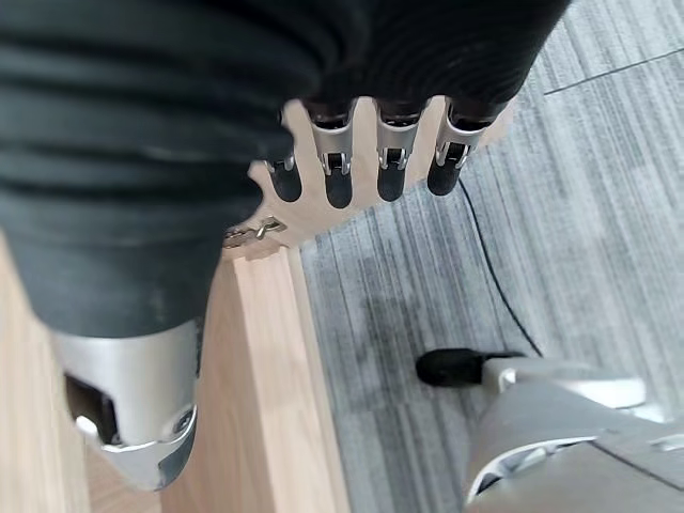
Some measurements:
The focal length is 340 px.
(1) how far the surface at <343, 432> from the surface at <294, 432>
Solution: 0.098 m.
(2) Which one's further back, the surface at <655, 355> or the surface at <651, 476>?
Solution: The surface at <655, 355>.
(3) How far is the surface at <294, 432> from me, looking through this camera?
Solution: 0.604 m.
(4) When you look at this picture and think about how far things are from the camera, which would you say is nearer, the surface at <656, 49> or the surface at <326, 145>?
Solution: The surface at <326, 145>.
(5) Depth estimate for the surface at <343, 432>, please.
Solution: 0.639 m.
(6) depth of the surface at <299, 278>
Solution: 0.663 m.
